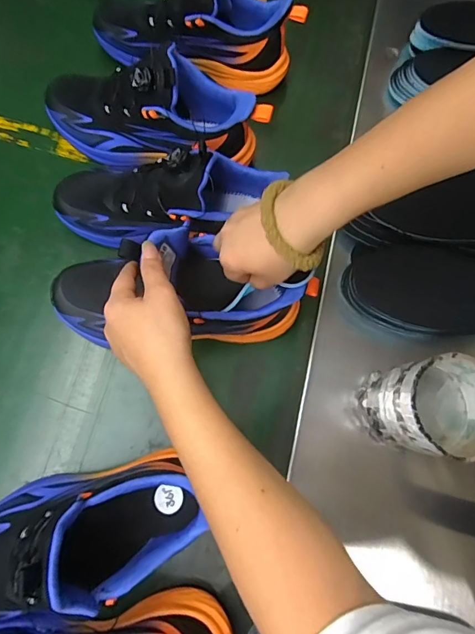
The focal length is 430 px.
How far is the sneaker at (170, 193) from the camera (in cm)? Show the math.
Opposite edges: (54, 212), (288, 177)
Actual size parallel to the image plane ≈ 25.6 cm
Size in the image = sqrt((288 - 54)^2 + (212 - 177)^2) = 237 px
Distance from the camera = focal length * actual size / size in the image = 430 * 25.6 / 237 = 46.4 cm
